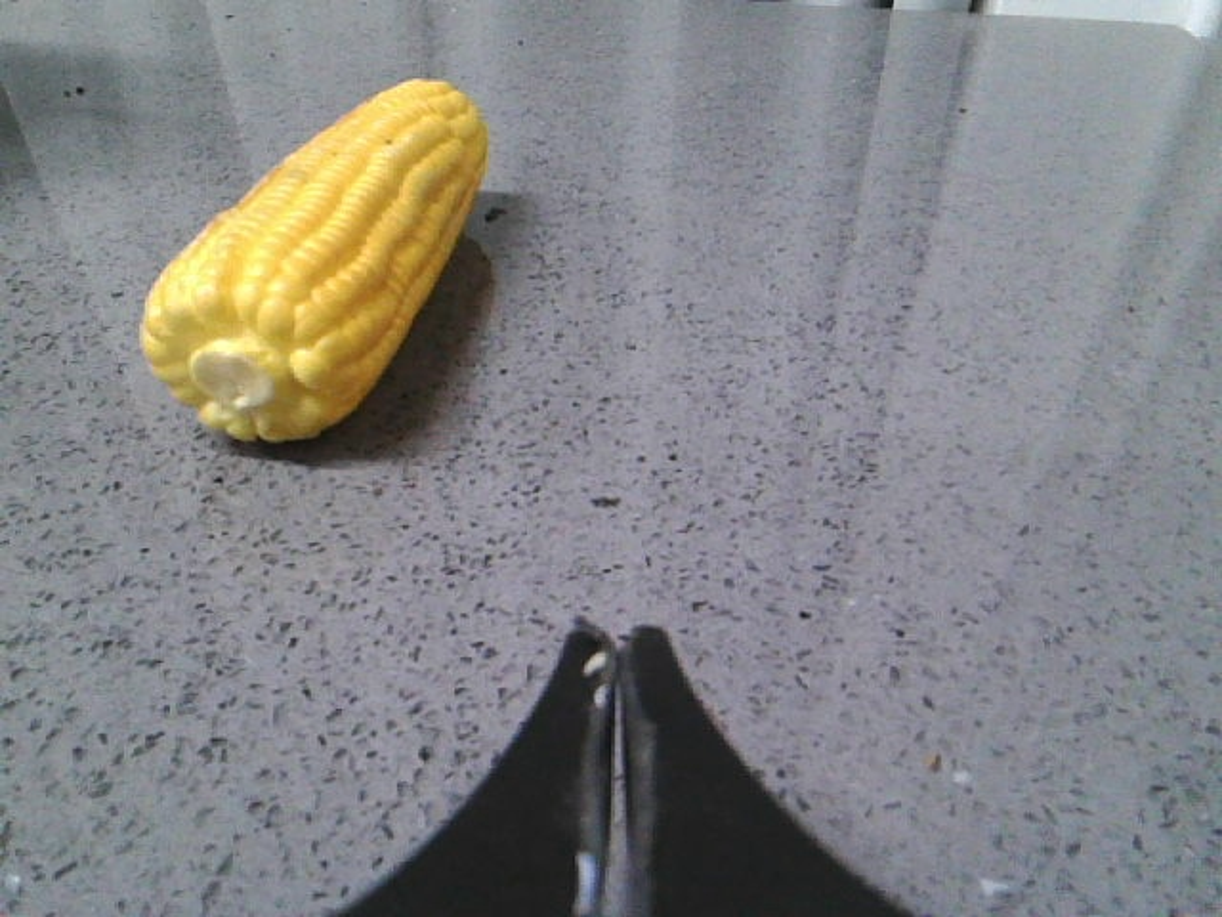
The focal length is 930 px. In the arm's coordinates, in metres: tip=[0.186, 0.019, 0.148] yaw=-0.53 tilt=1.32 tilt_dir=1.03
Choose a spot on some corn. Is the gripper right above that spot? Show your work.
Corn: pixel (316, 258)
Going straight down, the gripper lands at: (623, 869)
Gap right in the picture ≈ -0.061 m
Gap up in the picture ≈ 0.109 m
Picture right, in the arm's axes = (cos(yaw), sin(yaw)) = (cos(-0.53), sin(-0.53)) = (0.863, -0.506)
Picture up, in the arm's axes = (-sin(yaw), cos(yaw)) = (0.506, 0.863)
Move = gap right × picture right + gap up × picture up = -0.061 × (0.863, -0.506) + 0.109 × (0.506, 0.863) = (0.003, 0.125) m
Target = tip + move = (0.186, 0.019) + (0.003, 0.125) = (0.189, 0.144) m
Length of the move = √(0.003² + 0.125²) = 0.125 m
Lined up (within 0.02 m)? 0.125 ≥ 0.02, so no
